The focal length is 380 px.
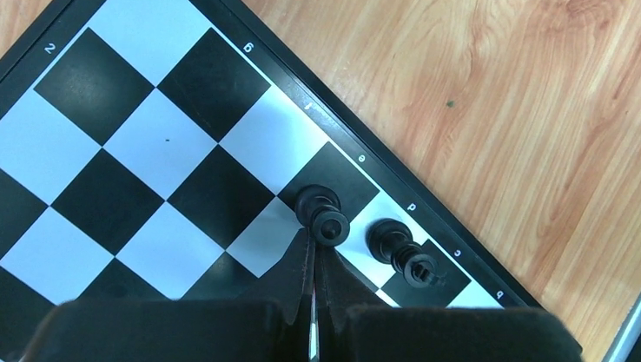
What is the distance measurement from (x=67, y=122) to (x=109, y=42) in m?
0.035

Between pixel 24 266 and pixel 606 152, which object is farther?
pixel 606 152

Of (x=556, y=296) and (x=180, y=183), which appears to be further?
(x=556, y=296)

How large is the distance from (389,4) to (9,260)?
0.628ft

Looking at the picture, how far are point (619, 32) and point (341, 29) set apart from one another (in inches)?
5.44

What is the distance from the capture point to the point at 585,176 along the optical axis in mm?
194

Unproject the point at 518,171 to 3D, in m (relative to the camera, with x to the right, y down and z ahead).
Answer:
(0.099, -0.005, 0.188)

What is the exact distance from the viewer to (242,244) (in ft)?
0.515

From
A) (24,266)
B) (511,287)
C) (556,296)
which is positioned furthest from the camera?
(556,296)

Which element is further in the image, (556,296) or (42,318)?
(556,296)

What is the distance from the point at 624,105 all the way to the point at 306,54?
163 millimetres

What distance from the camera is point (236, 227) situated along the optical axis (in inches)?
6.13

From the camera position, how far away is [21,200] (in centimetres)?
14.3

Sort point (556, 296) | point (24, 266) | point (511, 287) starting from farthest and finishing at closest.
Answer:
point (556, 296), point (511, 287), point (24, 266)

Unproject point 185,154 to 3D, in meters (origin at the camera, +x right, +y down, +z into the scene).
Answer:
(-0.054, -0.010, 0.149)

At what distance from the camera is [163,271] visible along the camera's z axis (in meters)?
0.154

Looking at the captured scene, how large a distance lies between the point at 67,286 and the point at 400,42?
177mm

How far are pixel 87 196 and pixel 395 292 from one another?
136mm

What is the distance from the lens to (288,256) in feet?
0.359

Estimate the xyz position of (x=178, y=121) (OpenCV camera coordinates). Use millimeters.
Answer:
(-56, -23, 147)

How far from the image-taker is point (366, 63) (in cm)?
17.1

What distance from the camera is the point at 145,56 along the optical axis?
14.2 centimetres

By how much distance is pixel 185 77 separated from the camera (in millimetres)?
145
